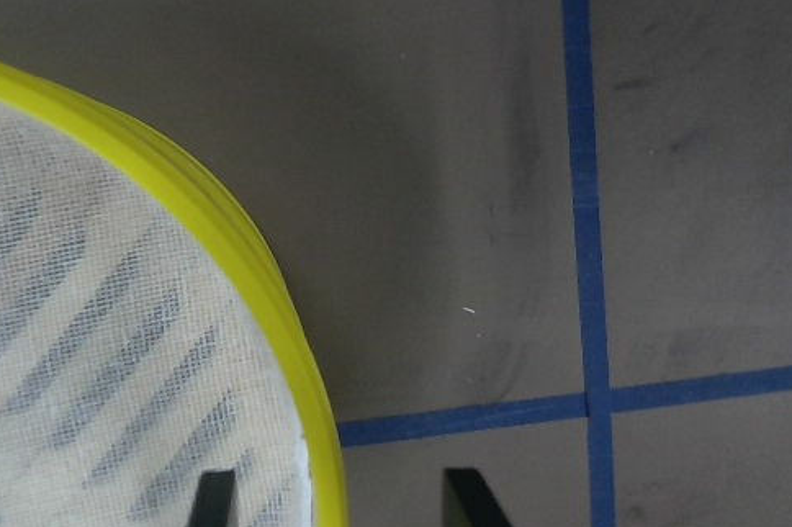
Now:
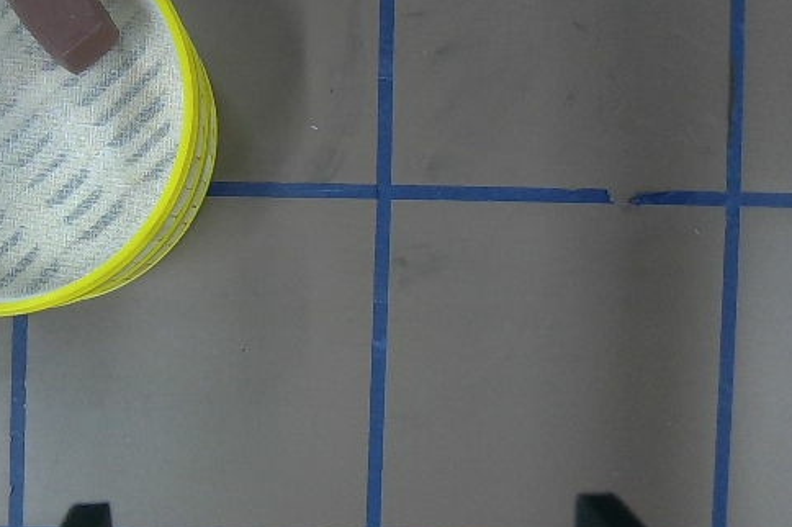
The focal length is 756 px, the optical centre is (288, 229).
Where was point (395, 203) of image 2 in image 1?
[618, 419]
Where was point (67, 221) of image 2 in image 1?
out of view
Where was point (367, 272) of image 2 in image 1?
out of view
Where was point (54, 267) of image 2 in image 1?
out of view
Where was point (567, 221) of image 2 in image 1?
out of view
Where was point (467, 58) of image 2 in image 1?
[724, 152]
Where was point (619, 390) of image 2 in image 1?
out of view
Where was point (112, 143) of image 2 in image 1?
[132, 509]
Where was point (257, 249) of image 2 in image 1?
out of view
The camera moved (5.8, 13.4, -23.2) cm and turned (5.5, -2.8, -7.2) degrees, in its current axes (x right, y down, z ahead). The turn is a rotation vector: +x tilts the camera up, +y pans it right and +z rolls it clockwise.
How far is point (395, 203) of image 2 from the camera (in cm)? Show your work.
In image 1: (618, 419)
Lens distortion: small
Corrected for the turn = (618, 419) rotated by (-5.5, 2.8, 7.2) degrees = (642, 549)
Disparity in y = 549 - 203 = 346 px
Pixels from centre = 549 - 229 = 320 px
Depth = (focal length * move down - pixels from centre * move ahead) / disparity = (756 * 13.4 - 320 * (-23.2)) / 346 = (10130.4 - (-7424)) / 346 = 17554.4 / 346 = 50.7 cm
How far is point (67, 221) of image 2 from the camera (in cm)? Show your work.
In image 1: out of view, so can't triangulate
Depth by eye: about 42.3 cm
